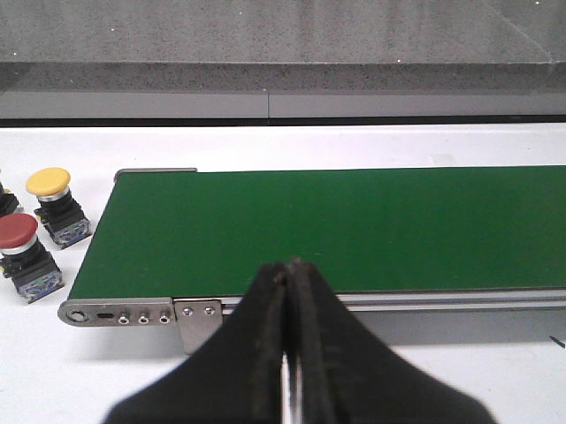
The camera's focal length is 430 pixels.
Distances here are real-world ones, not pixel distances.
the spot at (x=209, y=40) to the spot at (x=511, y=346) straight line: 516 mm
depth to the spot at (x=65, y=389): 331 mm
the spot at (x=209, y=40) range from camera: 613 mm
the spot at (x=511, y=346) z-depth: 364 mm
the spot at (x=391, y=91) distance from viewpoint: 594 mm
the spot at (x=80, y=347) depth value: 357 mm
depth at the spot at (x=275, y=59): 567 mm
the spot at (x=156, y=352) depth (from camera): 355 mm
